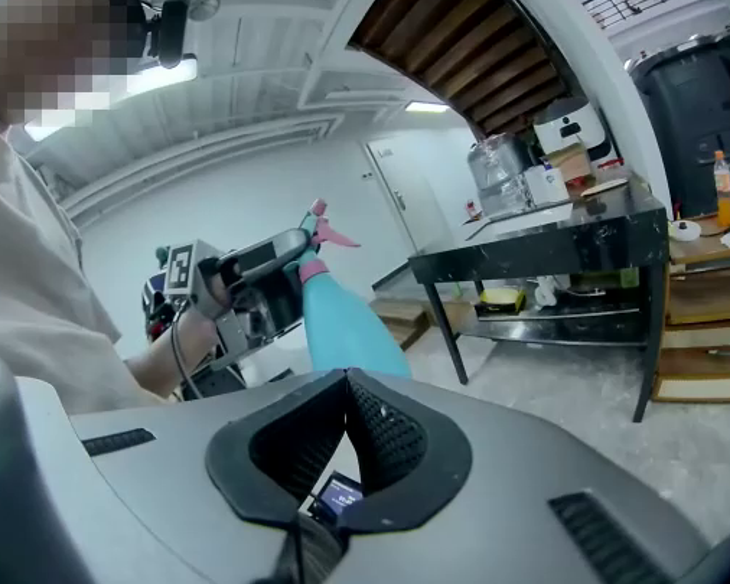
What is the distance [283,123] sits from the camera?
1849 millimetres

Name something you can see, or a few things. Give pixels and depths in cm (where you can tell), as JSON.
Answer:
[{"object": "bottle", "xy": [345, 323], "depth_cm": 19.3}, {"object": "black table", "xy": [554, 241]}]

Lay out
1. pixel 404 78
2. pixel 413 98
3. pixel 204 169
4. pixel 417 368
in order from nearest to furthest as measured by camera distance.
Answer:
pixel 417 368, pixel 204 169, pixel 404 78, pixel 413 98

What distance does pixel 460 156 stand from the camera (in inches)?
156.38

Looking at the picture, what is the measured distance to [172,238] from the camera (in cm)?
178.6

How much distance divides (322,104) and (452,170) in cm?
298.6

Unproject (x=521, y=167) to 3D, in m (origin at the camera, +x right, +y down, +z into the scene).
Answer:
(1.437, -1.064, 1.556)

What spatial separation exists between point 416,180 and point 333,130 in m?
1.613

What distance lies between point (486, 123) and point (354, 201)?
2.105 metres

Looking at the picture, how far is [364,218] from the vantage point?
9.480 feet

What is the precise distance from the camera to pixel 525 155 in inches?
63.53

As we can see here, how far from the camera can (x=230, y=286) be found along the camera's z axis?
210 mm

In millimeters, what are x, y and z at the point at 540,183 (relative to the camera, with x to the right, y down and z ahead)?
(1255, -717, 1205)

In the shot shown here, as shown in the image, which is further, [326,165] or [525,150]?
[326,165]

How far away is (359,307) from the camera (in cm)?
20.5

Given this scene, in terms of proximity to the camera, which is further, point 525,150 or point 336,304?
point 525,150

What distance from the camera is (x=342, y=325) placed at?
0.193 m

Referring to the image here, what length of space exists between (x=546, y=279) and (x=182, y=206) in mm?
3138
